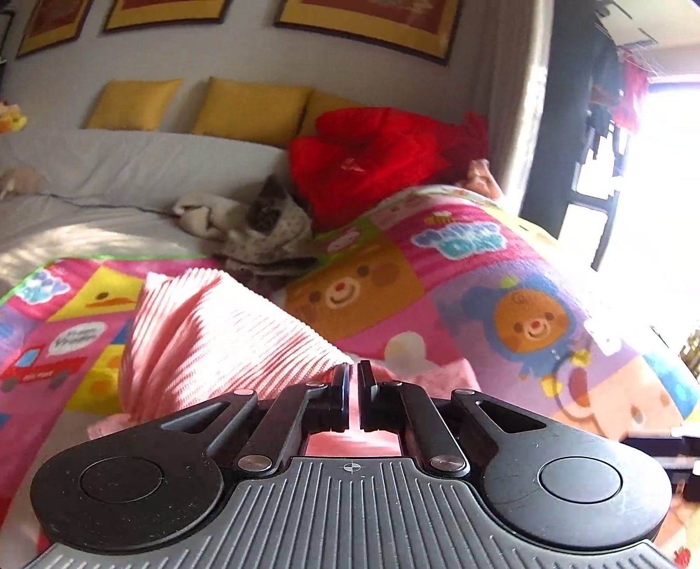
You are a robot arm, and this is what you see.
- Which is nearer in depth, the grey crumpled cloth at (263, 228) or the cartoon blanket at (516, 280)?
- The cartoon blanket.
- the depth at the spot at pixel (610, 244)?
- About 82.8 inches.
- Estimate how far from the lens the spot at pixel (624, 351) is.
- About 10.0 inches.
